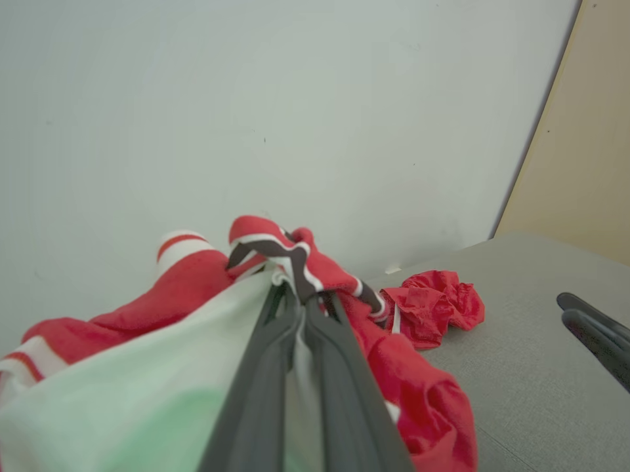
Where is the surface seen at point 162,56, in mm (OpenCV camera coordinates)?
(-237, -280, 485)

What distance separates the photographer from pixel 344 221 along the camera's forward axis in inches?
35.96

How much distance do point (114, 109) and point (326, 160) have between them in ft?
1.52

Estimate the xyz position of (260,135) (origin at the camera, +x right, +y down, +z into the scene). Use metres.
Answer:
(-0.109, -0.203, 0.648)

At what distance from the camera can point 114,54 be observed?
443 millimetres

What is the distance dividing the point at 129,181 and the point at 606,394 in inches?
31.08

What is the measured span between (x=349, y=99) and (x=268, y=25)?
0.26m

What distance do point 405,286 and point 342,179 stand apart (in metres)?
0.35

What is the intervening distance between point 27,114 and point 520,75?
1.52m

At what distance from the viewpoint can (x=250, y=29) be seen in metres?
0.56

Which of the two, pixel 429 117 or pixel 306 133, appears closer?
pixel 306 133

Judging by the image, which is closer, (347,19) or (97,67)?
(97,67)

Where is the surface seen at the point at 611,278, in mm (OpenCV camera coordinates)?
(674, 98, 736)

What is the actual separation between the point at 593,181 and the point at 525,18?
664 mm

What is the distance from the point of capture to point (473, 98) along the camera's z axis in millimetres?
1100

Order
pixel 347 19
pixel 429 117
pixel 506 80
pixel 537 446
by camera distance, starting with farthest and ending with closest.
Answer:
pixel 506 80 → pixel 429 117 → pixel 347 19 → pixel 537 446

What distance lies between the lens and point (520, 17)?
3.605 feet

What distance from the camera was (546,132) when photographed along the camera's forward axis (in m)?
1.39

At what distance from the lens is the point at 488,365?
0.49 meters

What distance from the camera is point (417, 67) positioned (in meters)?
0.87

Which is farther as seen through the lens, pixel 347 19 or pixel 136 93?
pixel 347 19

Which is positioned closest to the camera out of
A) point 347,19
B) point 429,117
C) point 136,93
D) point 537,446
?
point 537,446

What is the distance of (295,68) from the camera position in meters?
0.65
